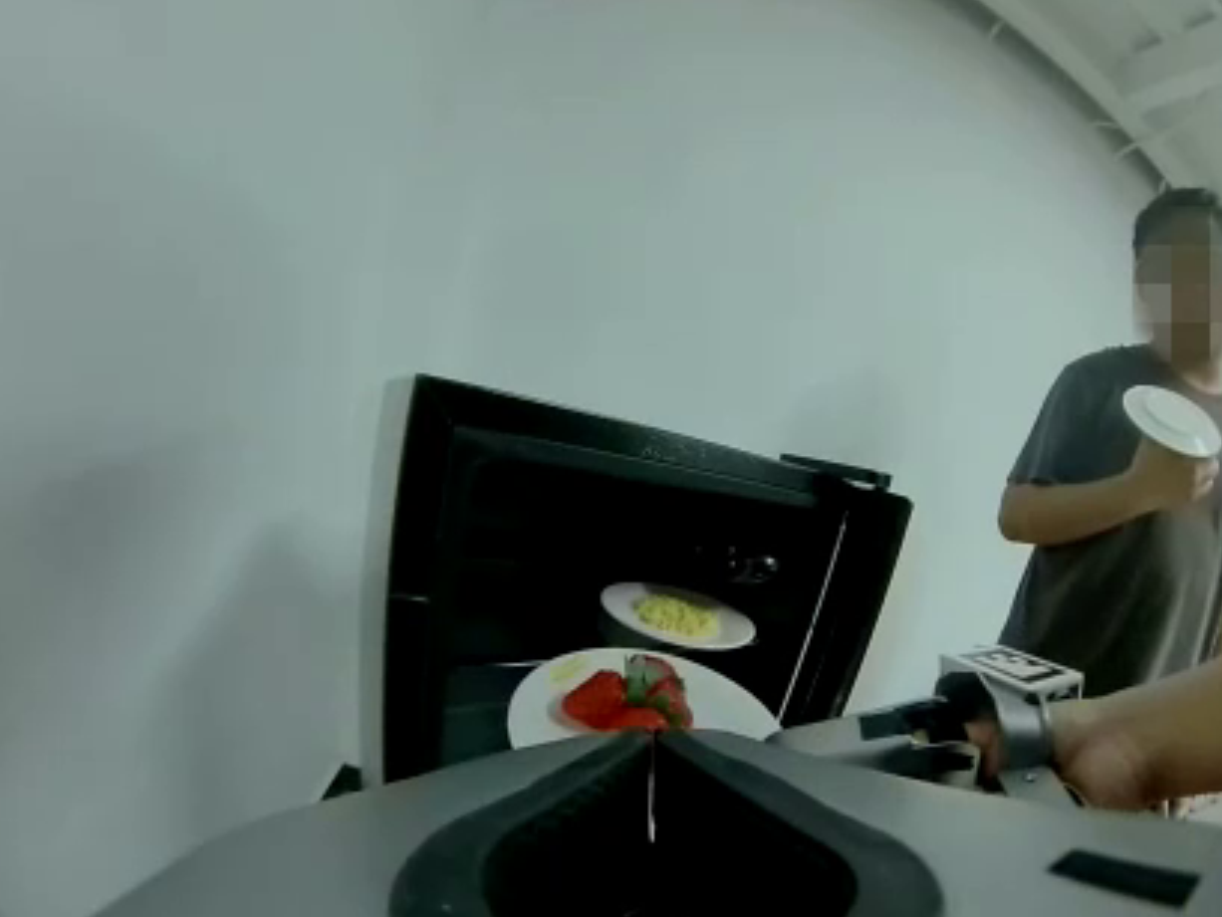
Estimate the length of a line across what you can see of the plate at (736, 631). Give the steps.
Physical span ≈ 14.9 cm
Edge pixels: (603, 599), (754, 637)
Span in the image = √((754 - 603)² + (637 - 599)²) = 156 px
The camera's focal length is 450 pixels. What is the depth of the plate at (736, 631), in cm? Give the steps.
Distance from the camera = focal length × physical span / span in the image = 450 × 14.9 / 156 = 43.0 cm
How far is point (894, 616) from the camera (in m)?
1.24
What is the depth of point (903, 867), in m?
0.05
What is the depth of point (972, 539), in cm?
124.1
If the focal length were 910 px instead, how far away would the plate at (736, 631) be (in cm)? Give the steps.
Distance from the camera = focal length × physical span / span in the image = 910 × 14.9 / 156 = 86.9 cm
